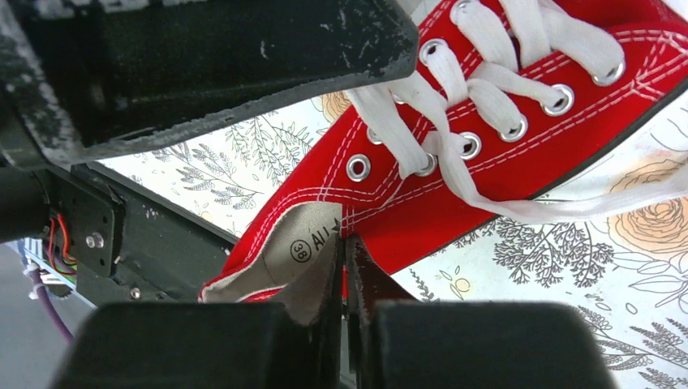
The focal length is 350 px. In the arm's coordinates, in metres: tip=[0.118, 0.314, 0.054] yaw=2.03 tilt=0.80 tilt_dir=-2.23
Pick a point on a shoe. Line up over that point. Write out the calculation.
Shoe: pixel (583, 58)
Going straight down, the gripper lands at: (383, 217)
Offset right in the image ~ 0.080 m
Offset up in the image ~ 0.067 m
Image right, in the arm's axes = (cos(yaw), sin(yaw)) = (cos(2.03), sin(2.03)) = (-0.443, 0.896)
Image up, in the arm's axes = (-sin(yaw), cos(yaw)) = (-0.896, -0.443)
Move = offset right * image right + offset up * image up = 0.080 * (-0.443, 0.896) + 0.067 * (-0.896, -0.443) = (-0.095, 0.042) m
New position = tip + move = (0.118, 0.314) + (-0.095, 0.042) = (0.023, 0.356) m
Length of the move = sqrt((-0.095)**2 + 0.042**2) = 0.104 m
Lined up to begin with (within 0.02 m)? 0.104 >= 0.02, so no
